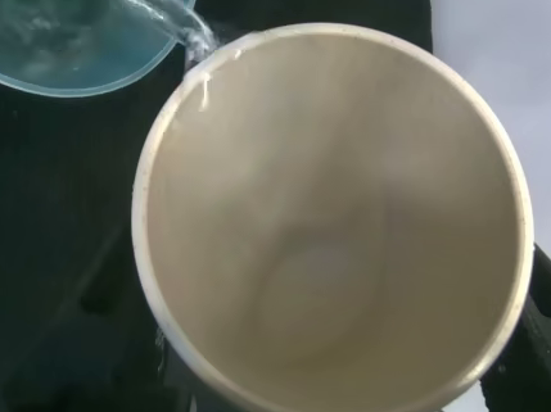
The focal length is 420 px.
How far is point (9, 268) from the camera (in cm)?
21.5
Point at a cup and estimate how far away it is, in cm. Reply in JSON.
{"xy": [391, 226], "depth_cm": 11.5}
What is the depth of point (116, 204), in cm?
23.8
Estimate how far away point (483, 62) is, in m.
0.37
